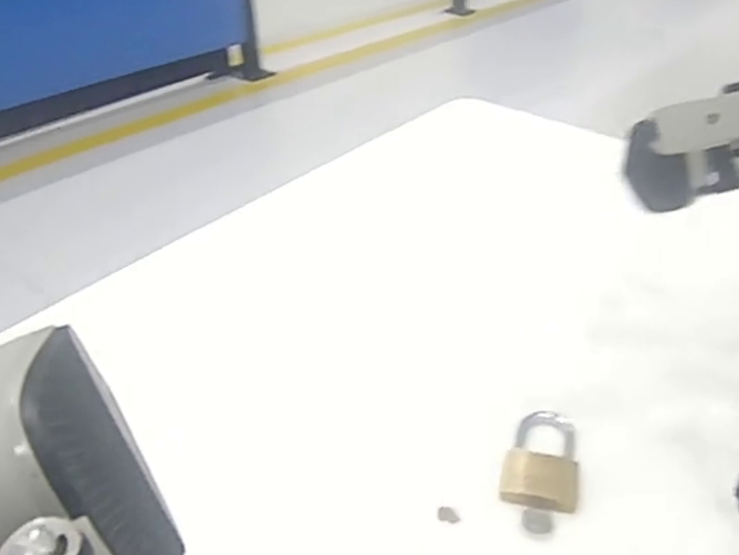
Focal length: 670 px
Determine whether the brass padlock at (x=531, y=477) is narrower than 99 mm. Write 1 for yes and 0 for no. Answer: 1
